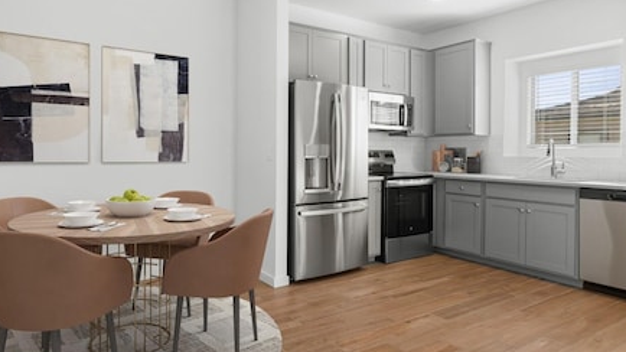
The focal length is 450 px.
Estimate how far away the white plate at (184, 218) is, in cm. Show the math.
Edges: (163, 219), (208, 216)
Actual size ≈ 24.8 cm
Size in the image = √((208 - 163)² + (219 - 216)²) = 45 px
Distance from the camera = focal length × actual size / size in the image = 450 × 24.8 / 45 = 248.0 cm
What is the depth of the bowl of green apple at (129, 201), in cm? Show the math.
Edges: (105, 203), (153, 203)
Actual size ≈ 28.0 cm
Size in the image = 153 - 105 = 48 px
Distance from the camera = focal length × actual size / size in the image = 450 × 28.0 / 48 = 262.5 cm
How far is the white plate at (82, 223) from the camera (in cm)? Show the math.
Edges: (57, 224), (102, 221)
Actual size ≈ 22.4 cm
Size in the image = √((102 - 57)² + (224 - 221)²) = 45 px
Distance from the camera = focal length × actual size / size in the image = 450 × 22.4 / 45 = 224.0 cm
